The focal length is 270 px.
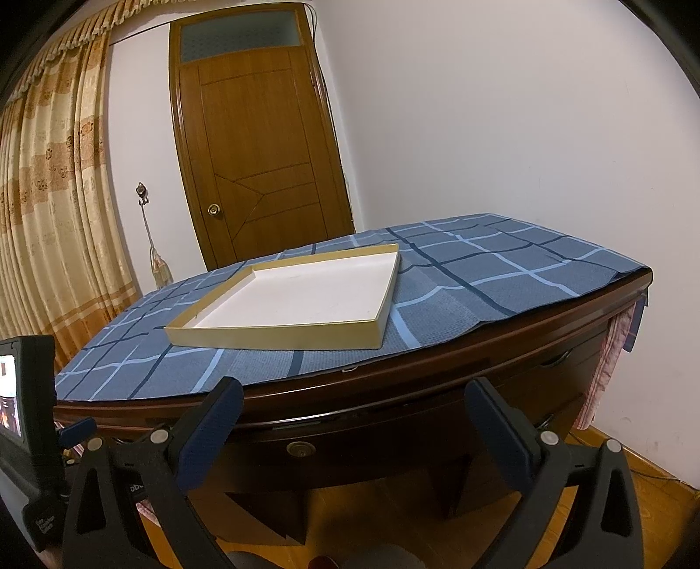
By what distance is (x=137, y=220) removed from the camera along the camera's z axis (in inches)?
41.19

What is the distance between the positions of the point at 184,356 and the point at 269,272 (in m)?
0.278

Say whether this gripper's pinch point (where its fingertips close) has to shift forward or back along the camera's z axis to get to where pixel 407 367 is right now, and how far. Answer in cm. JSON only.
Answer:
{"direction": "forward", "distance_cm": 9.5}

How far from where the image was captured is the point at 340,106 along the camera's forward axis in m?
1.274

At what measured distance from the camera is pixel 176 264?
123.3cm

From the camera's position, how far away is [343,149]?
141.8 cm

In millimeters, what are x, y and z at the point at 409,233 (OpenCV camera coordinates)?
(138, -168, 639)

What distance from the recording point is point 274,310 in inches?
14.37

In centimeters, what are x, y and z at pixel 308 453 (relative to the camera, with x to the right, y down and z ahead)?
(-4.7, 15.6, 24.3)

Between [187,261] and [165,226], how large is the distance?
9.41 inches

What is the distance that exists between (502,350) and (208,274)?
744mm

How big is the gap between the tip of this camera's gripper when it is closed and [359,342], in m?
0.114

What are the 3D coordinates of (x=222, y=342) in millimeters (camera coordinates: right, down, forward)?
(-154, 48, 287)

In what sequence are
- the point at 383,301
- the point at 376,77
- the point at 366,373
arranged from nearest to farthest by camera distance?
1. the point at 366,373
2. the point at 383,301
3. the point at 376,77

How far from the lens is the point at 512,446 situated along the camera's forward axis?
0.065 meters

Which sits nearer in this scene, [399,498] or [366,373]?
[366,373]

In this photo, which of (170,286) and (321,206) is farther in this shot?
(321,206)

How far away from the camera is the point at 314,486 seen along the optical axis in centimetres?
26.7

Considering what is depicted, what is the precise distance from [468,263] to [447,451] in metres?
0.277

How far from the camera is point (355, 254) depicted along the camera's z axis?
48.5 centimetres

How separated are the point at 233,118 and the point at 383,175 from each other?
89.2 centimetres

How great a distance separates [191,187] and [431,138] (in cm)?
118.7

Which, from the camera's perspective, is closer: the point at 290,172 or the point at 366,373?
the point at 366,373

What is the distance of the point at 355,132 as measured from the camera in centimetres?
126.0

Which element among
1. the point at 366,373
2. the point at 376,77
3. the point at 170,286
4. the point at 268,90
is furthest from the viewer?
the point at 268,90

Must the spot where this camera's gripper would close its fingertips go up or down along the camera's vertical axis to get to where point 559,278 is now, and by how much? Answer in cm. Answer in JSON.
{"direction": "up", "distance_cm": 6.8}

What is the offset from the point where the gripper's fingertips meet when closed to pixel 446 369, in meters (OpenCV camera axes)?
(0.084, 0.026, 0.101)
